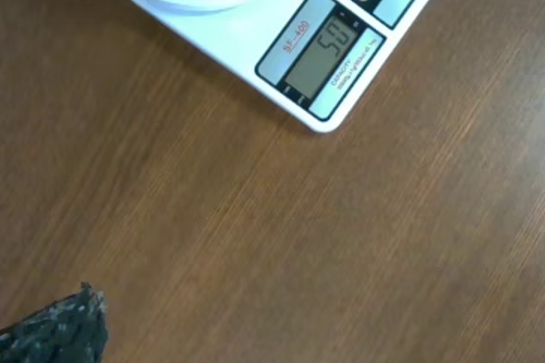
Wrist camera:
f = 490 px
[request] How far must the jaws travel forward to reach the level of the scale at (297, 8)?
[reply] 0.241 m.
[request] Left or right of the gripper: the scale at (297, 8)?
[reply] Left.
